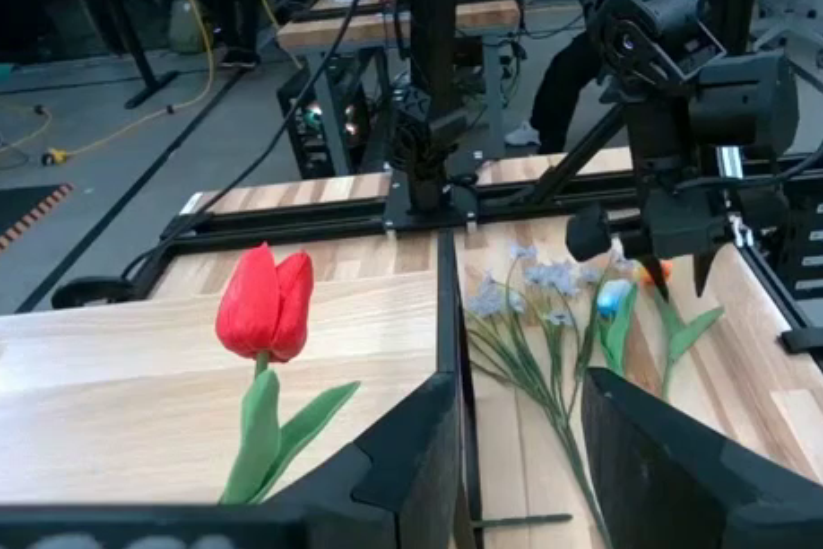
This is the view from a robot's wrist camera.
The approach-axis offset between the TCP and the red artificial tulip at (266, 304) is 0.104 metres.
To be in line with the red artificial tulip at (266, 304), the fingertips should slide 0.087 metres left.
